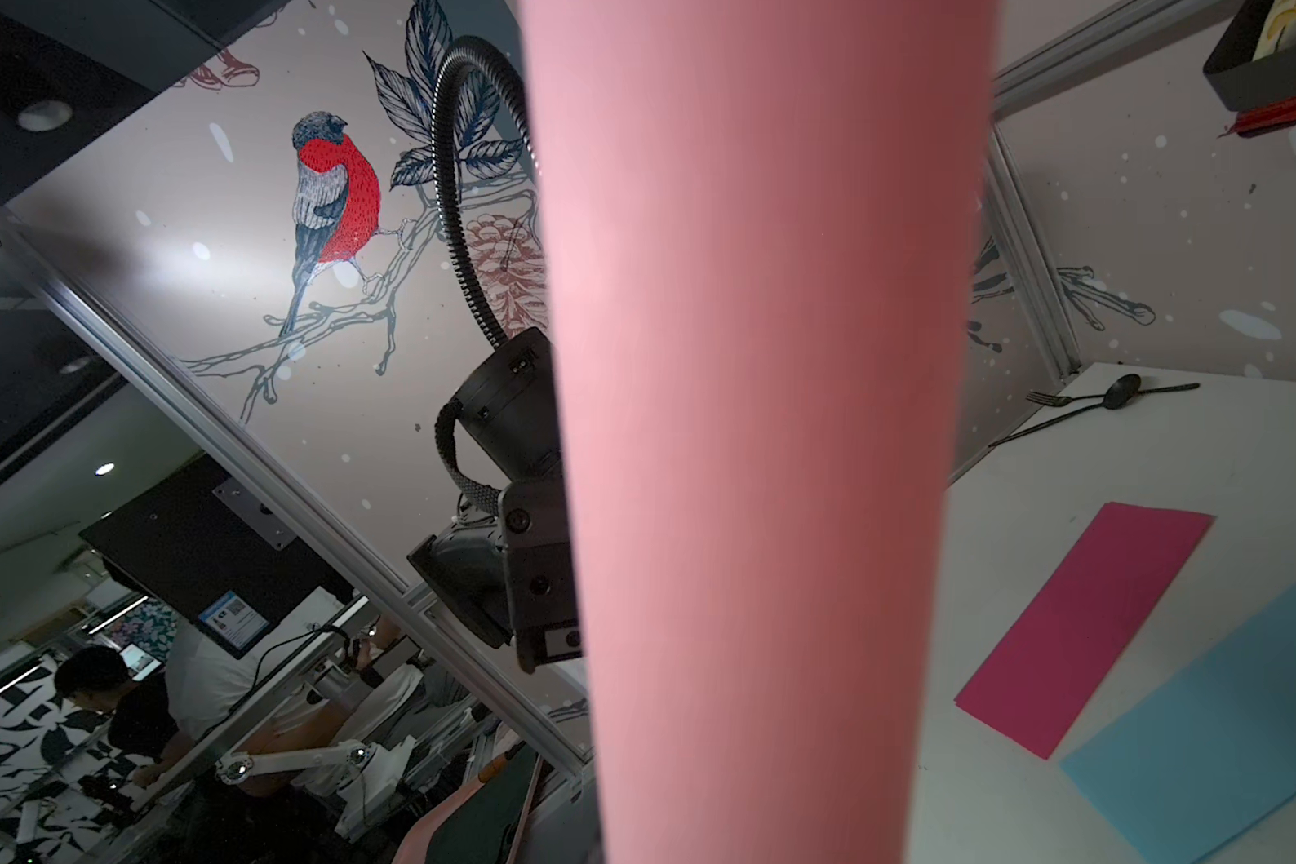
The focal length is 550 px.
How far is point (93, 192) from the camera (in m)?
0.595
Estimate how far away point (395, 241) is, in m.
0.681
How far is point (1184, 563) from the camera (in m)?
0.544
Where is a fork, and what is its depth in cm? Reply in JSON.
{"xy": [1038, 398], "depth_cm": 87.0}
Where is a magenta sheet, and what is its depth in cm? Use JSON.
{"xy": [1027, 693], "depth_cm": 54.3}
